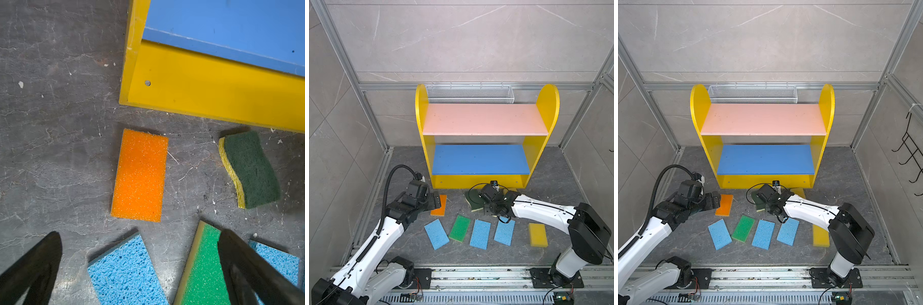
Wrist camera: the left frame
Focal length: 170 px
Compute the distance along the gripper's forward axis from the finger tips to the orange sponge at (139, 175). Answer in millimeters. About 133mm along the axis.
